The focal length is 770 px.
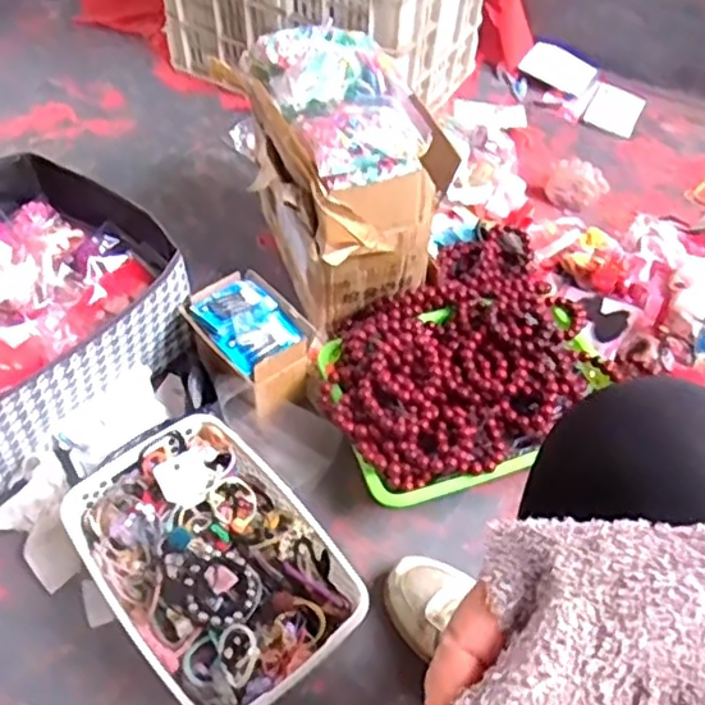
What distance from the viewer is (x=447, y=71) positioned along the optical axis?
1.390 meters

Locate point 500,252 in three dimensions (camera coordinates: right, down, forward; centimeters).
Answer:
(20.8, -14.0, 108.6)

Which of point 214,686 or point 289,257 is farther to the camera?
point 289,257

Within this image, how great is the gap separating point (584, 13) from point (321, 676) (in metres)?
1.280

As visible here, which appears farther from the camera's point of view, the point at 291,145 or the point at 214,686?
the point at 291,145

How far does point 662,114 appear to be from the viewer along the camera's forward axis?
142.6 cm

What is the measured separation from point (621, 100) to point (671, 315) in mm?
641

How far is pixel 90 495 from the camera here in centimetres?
80.7

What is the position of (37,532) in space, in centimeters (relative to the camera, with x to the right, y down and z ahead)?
(-34.6, 19.9, 84.8)

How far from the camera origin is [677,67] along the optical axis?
4.760ft

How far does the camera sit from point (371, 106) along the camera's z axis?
89.1 centimetres

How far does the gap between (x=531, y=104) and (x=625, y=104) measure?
0.191m

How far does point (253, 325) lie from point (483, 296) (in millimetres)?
300

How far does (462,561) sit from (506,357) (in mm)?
237

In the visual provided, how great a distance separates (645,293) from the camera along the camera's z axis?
1.025 metres

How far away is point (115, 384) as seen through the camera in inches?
35.82

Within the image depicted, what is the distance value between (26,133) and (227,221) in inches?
16.63

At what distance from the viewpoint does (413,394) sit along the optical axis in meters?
0.863

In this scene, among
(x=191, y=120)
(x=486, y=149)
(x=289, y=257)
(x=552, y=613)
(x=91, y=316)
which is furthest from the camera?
(x=191, y=120)

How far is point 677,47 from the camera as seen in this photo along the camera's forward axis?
1.419 meters

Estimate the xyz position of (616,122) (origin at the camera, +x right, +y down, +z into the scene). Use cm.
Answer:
(50.0, -43.7, 147.0)

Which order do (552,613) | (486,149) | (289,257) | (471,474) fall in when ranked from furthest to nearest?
(486,149) > (289,257) > (471,474) > (552,613)

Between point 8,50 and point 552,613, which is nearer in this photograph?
point 552,613
